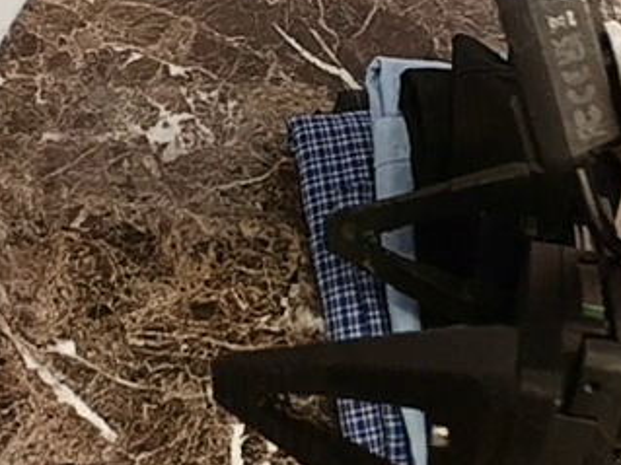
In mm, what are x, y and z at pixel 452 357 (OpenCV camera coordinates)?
(29, 26, 135)

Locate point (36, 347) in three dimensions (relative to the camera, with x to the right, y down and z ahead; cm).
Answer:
(-11.2, 4.6, 25.4)

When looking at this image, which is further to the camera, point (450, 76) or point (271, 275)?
point (271, 275)

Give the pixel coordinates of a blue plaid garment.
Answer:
(329,172)

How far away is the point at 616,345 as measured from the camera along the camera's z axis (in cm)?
13.5

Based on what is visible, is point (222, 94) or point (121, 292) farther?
point (222, 94)

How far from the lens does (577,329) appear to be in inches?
5.47

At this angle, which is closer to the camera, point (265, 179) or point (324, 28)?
point (265, 179)

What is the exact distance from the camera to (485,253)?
237mm

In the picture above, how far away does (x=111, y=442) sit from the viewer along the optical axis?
25.5 cm

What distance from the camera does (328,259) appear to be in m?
0.298

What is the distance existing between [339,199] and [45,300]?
13.5 centimetres

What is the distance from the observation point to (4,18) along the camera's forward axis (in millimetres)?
180

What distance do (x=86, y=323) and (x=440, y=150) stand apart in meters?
0.165

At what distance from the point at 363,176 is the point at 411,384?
0.183 metres

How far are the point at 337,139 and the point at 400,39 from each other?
12.0cm

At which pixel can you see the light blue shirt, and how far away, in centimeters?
(398, 133), 28.4 centimeters

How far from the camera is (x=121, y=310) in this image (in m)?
0.276

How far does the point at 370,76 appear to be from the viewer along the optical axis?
304 mm
